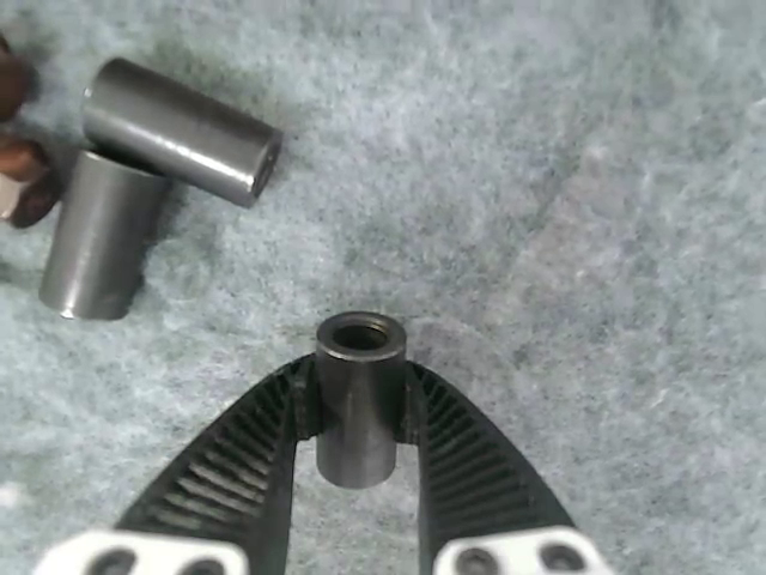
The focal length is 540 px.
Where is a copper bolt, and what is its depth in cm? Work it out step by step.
Position in the image: (30, 191)
Edges: (29, 140), (29, 225)
Size in pixels = 225 − 140 = 85 px
Physical size ≈ 1.8 cm
Distance from the camera = focal length × physical size / size in pixels = 540 × 1.8 / 85 = 11.4 cm
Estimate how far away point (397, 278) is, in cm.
12.9
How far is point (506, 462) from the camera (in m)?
0.095
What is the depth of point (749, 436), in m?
0.139
